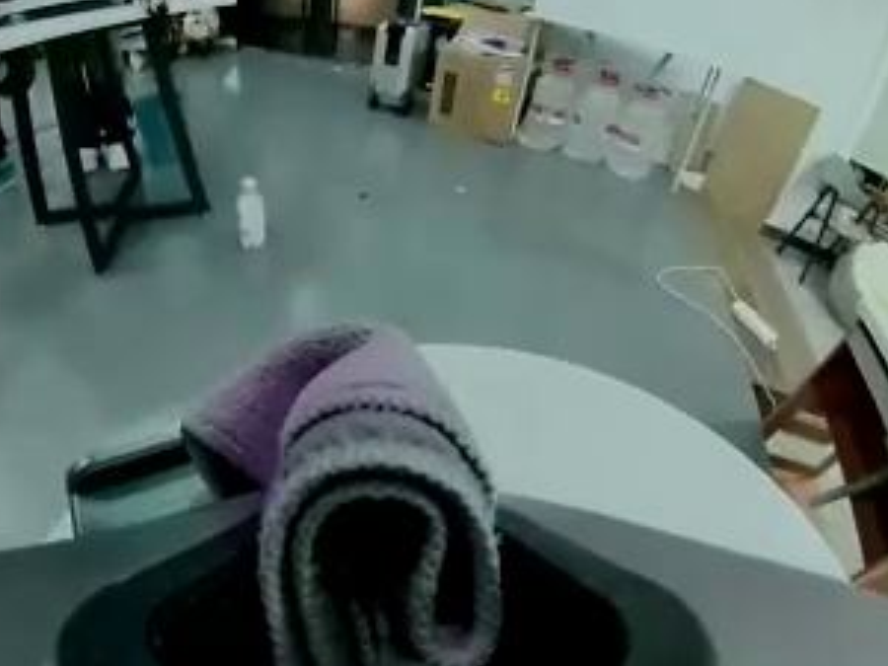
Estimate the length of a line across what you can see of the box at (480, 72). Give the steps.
Real size: about 47.1 cm
Edge pixels: (439, 64), (527, 82)
Apparent size = sqrt((527 - 439)^2 + (82 - 64)^2) = 90 px
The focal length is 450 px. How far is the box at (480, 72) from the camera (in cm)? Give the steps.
Depth = focal length * real size / apparent size = 450 * 47.1 / 90 = 235.5 cm
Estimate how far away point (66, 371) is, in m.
0.958
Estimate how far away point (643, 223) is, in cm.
190.4
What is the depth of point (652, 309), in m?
1.431
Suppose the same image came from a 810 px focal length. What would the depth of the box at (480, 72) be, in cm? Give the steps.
Depth = focal length * real size / apparent size = 810 * 47.1 / 90 = 423.9 cm
